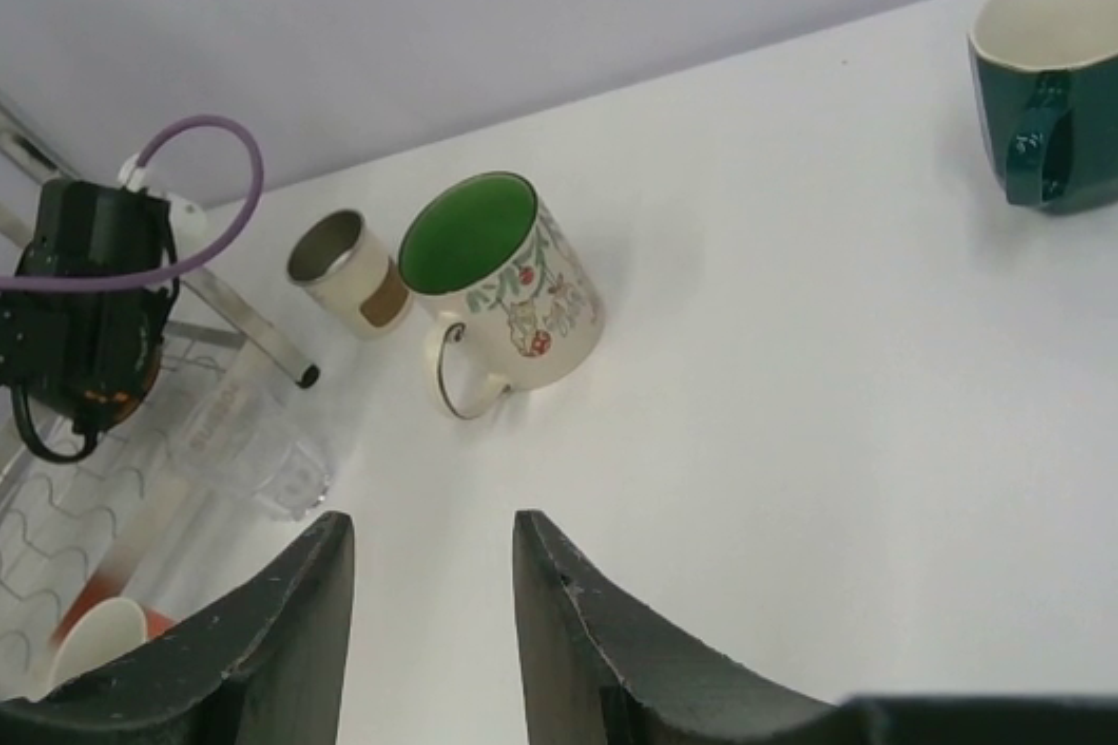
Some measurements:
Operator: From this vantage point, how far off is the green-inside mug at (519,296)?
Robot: 19.7 inches
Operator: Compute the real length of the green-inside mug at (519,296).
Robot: 5.6 inches
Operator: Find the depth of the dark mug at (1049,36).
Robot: 15.5 inches
